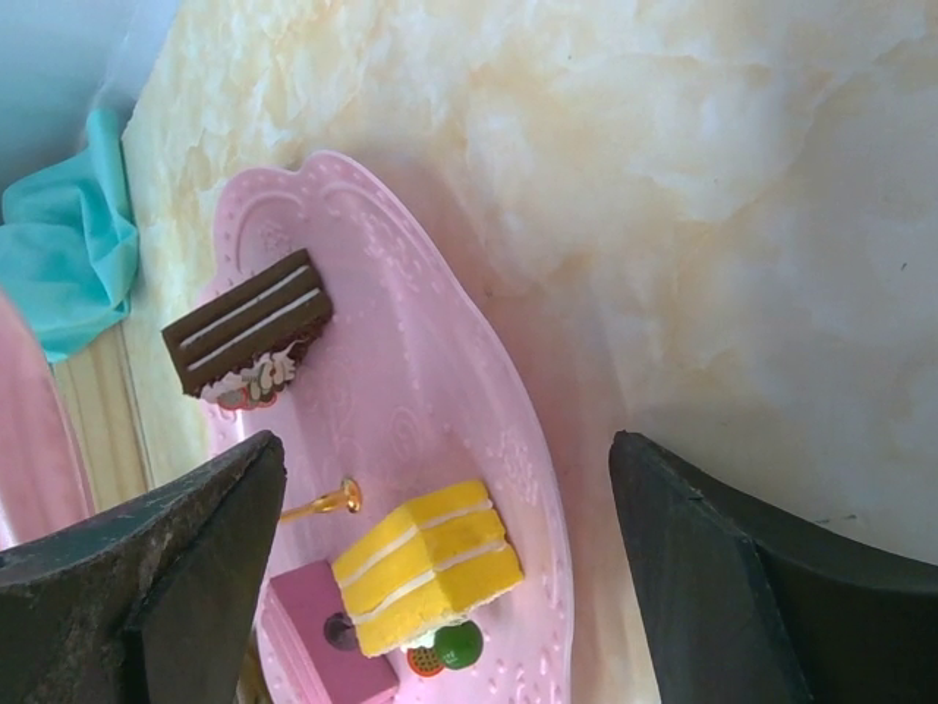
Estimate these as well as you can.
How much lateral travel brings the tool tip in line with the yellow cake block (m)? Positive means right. -0.006
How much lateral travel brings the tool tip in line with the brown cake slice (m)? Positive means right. -0.086
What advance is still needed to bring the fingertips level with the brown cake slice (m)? 0.083
